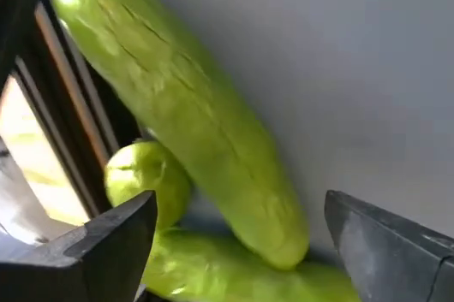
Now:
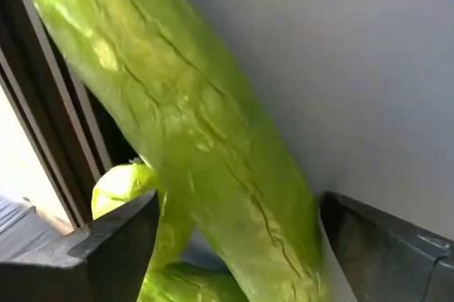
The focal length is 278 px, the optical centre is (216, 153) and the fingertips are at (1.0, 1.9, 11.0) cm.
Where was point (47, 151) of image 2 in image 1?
[61, 143]
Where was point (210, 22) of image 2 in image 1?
[176, 14]
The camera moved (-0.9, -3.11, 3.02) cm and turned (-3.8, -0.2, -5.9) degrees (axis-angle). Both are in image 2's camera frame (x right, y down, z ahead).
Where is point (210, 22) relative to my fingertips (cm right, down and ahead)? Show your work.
In image 1: (176, 14)
Lens distortion: small
Corrected for the turn = (176, 14) rotated by (3.8, 0.2, 5.9) degrees = (192, -13)
Shift in y = -13 - 22 = -35 px
Pixels from centre = -13 - 153 = -166 px
Depth = (focal length * move down - pixels from centre * move ahead) / shift = (278 * (-3.11) - (-166) * 3.02) / (-35) = (-864.58 - (-501.32)) / (-35) = -363.26 / (-35) = 10.4 cm
Right of the camera = (x - centre x) * depth / focal length = (210 - 216) * 10.4 / 278 = -0.2 cm
Down from the camera = (y - centre y) * depth / focal length = (22 - 153) * 10.4 / 278 = -4.9 cm
From the fingertips = (right, down, depth) - fingertips = (-0.2, -4.9, 10.4) - (1.0, 1.9, 11.0) = (-1.2, -6.8, -0.6) cm
Is that point where the fingertips would close? no
